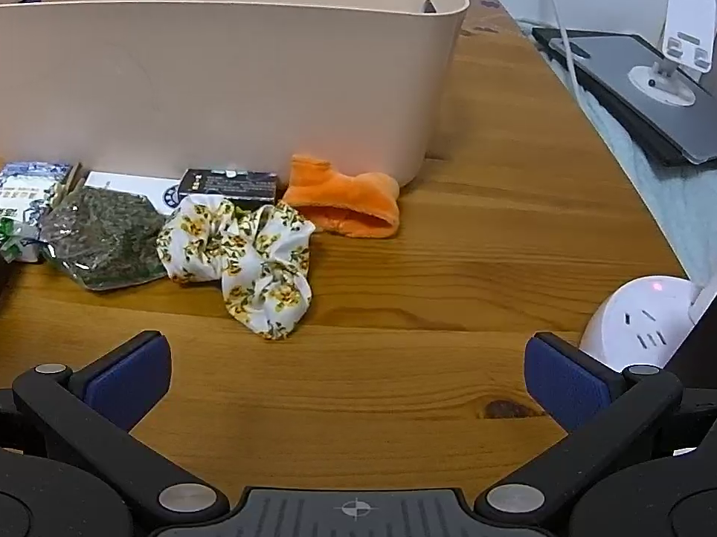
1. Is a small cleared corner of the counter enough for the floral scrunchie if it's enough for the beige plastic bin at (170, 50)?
yes
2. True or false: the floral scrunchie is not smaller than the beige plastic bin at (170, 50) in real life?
false
